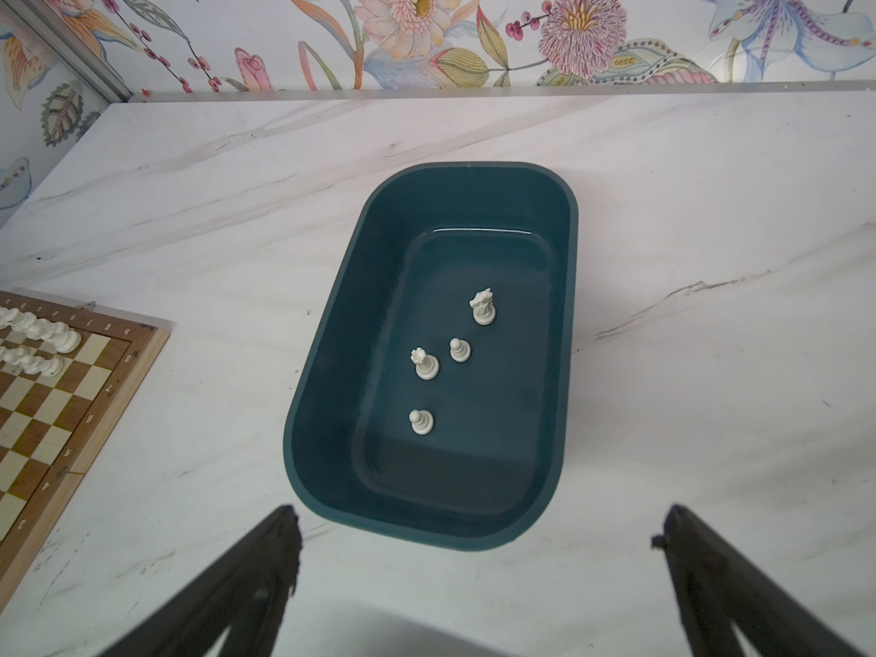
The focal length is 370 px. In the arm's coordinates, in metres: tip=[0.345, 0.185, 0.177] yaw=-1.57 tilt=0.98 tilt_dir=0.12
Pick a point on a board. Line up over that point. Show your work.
Board: at (46, 407)
Spot straight below the gripper: (509, 529)
Error right in the picture ≈ -0.401 m
Error up in the picture ≈ 0.088 m
Picture right, in the arm's axes = (cos(yaw), sin(yaw)) = (cos(-1.57), sin(-1.57)) = (0.001, -1.000)
Picture up, in the arm's axes = (-sin(yaw), cos(yaw)) = (1.000, 0.001)
Move = error right × picture right + error up × picture up = -0.401 × (0.001, -1.000) + 0.088 × (1.000, 0.001) = (0.088, 0.401) m
Target = tip + move = (0.345, 0.185) + (0.088, 0.401) = (0.433, 0.586) m
Distance to move = √(0.088² + 0.401²) = 0.411 m
Lined up already (within 0.02 m)? 0.411 ≥ 0.02, so no
